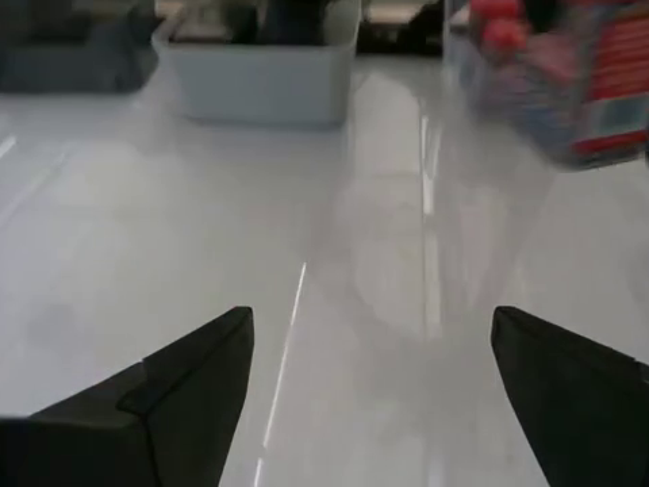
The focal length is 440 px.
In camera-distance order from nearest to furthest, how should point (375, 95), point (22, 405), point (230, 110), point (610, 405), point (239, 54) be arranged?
point (610, 405)
point (22, 405)
point (239, 54)
point (230, 110)
point (375, 95)

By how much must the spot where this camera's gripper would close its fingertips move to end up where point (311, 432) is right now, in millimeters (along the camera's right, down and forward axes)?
(-20, 86, 135)

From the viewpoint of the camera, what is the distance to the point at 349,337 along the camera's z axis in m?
0.285

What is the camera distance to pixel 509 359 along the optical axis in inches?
3.81

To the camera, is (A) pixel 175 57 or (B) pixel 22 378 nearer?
(B) pixel 22 378

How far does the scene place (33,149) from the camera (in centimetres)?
43.8

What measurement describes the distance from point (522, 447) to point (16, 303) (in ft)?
1.121

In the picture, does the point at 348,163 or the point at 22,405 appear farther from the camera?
the point at 348,163

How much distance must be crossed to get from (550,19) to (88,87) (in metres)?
0.487

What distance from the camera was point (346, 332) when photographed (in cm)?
28.7

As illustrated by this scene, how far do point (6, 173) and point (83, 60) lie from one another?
14.9 cm

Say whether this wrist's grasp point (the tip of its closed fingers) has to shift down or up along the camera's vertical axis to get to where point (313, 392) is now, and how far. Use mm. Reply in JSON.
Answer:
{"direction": "down", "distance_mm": 69}

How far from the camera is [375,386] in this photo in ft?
0.857

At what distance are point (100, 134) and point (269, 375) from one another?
330 millimetres

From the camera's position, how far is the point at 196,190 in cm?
38.8

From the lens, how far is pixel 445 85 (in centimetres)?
50.3

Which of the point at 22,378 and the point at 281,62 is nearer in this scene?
the point at 22,378

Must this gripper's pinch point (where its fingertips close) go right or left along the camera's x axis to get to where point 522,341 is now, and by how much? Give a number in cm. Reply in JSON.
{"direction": "right", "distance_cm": 2.9}

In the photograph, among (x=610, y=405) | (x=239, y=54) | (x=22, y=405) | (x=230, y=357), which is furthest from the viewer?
(x=239, y=54)

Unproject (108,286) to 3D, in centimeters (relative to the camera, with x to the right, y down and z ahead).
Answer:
(-15.6, 3.1, 31.9)

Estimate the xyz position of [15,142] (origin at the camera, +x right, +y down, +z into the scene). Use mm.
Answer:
(-311, -101, 446)

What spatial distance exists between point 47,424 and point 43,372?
282 mm

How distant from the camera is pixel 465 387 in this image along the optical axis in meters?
0.258

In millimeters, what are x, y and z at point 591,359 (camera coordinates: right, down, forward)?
(46, 20, 74)

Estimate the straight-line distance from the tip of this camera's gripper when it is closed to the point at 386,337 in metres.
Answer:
0.182

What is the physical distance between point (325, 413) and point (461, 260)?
15.3cm

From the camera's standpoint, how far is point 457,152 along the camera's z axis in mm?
416
